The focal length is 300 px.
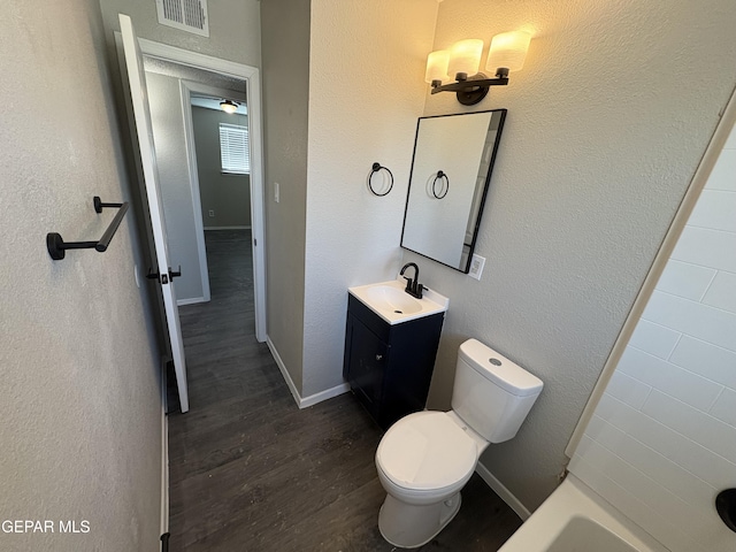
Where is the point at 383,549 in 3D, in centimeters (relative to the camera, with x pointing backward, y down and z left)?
(-130, 119, -7)

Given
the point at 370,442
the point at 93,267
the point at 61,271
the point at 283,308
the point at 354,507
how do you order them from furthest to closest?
the point at 283,308 > the point at 370,442 > the point at 354,507 > the point at 93,267 > the point at 61,271

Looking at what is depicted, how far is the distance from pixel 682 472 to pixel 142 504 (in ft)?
5.76

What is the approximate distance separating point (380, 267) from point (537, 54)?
4.15 ft

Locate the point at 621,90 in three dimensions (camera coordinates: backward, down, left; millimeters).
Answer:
(-1005, -624, -853)

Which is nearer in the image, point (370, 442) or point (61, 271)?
point (61, 271)

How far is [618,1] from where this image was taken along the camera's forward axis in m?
0.99

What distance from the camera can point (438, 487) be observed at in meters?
1.15

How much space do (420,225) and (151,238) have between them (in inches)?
70.7

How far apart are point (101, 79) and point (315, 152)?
930 millimetres

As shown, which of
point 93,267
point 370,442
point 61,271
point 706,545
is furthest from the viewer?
point 370,442

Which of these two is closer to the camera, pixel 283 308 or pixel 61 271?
pixel 61 271

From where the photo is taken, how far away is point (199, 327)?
2.71 metres

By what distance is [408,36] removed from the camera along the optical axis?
1.52 metres

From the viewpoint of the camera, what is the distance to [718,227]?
848 millimetres

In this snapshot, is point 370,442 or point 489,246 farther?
point 370,442

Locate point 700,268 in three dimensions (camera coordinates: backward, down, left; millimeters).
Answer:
(-884, -22, -985)

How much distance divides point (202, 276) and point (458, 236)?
2655 millimetres

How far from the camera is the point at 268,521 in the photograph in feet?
4.44

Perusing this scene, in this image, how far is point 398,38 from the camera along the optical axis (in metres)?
1.50

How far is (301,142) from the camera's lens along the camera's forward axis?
1.50 metres

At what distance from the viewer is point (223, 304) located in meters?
3.15

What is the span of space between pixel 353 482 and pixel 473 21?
2.33 m
